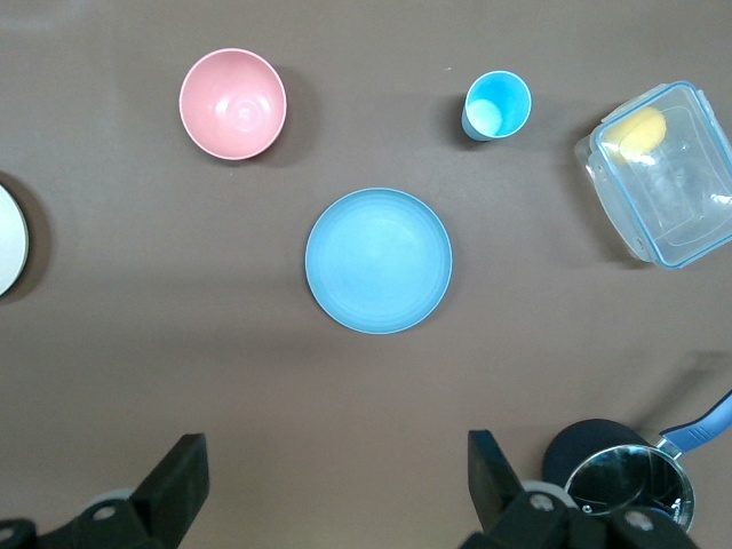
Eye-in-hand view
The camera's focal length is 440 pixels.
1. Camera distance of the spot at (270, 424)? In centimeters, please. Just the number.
65.7
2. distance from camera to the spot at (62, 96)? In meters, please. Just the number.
0.607
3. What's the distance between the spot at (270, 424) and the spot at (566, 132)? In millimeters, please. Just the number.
590
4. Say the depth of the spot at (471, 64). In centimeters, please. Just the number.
58.7
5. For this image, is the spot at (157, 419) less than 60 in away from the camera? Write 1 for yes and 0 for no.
1
